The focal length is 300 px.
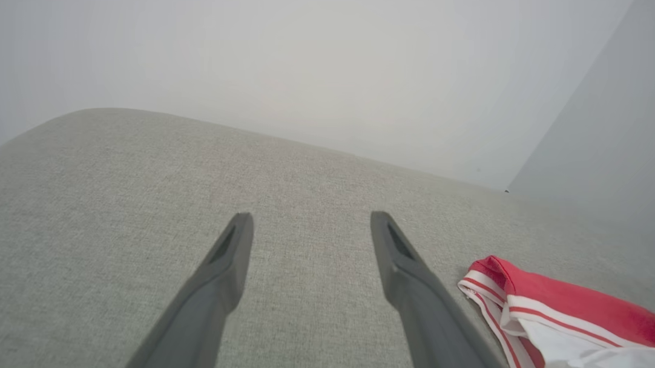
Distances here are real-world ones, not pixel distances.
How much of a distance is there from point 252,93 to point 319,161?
0.979ft

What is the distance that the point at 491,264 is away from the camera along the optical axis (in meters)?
0.259

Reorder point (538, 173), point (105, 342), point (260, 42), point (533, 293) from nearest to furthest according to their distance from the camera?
1. point (105, 342)
2. point (533, 293)
3. point (260, 42)
4. point (538, 173)

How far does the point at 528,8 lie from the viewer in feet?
1.760

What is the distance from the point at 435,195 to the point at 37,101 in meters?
0.840

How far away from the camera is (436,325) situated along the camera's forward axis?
0.215ft

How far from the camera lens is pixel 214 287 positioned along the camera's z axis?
0.250 feet

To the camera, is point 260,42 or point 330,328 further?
point 260,42

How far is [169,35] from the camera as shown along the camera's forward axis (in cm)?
54.2

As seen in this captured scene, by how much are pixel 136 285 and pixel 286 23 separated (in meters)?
0.506

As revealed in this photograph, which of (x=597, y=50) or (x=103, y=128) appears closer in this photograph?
(x=103, y=128)

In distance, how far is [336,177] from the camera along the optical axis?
37.2 cm

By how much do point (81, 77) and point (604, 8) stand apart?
3.446ft

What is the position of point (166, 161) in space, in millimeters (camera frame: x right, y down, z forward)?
(-179, -25, 321)

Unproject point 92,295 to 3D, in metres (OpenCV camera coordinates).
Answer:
(-0.154, 0.073, 0.187)

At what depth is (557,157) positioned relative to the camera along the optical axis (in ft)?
2.340

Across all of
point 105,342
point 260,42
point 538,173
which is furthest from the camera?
point 538,173

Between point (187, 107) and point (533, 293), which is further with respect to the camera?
point (187, 107)

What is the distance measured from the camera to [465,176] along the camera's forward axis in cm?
73.9

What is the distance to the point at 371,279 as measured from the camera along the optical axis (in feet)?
0.815

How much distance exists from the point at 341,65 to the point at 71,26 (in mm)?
532

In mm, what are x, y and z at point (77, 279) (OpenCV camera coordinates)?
(-169, 65, 191)

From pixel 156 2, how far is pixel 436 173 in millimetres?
691
